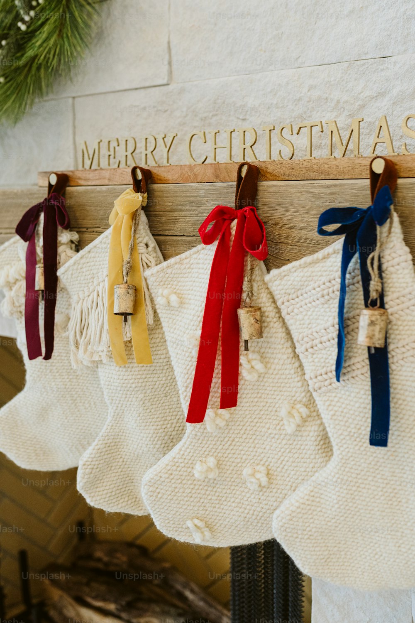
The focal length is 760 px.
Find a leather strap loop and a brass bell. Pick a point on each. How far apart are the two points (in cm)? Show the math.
Leather strap loop: pixel (246, 185), depth ≈ 108.3 cm
Brass bell: pixel (250, 324), depth ≈ 106.0 cm
Offset across the image ≈ 19.6 cm
Depth offset = 108.3 − 106.0 = 2.3 cm
Distance = √(offset across the image² + depth offset²) = √(19.6² + 2.3²) = 19.7 cm
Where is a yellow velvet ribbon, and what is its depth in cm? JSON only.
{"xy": [134, 279], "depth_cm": 118.2}
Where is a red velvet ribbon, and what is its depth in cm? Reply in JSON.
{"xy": [223, 302], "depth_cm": 108.6}
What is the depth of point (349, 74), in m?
1.216
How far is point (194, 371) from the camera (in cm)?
111.5
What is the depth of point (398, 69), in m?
1.180
